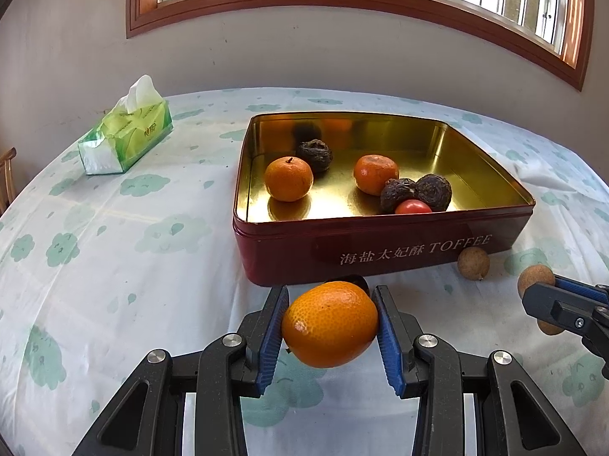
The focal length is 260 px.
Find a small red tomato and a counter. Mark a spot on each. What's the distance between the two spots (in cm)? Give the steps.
Small red tomato: at (413, 206), depth ≈ 18.5 cm
Counter: at (117, 259), depth ≈ 15.5 cm
Offset across the image ≈ 23.6 cm
Depth offset = 18.5 − 15.5 = 3.0 cm
Straight-line distance = √(offset across the image² + depth offset²) = √(23.6² + 3.0²) = 23.8 cm
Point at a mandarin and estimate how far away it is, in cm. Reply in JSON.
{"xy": [330, 324], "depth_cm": 9.1}
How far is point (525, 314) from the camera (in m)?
0.145
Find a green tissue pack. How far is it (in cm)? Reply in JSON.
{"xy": [127, 131], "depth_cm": 23.9}
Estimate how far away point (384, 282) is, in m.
0.167
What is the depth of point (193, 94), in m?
0.494
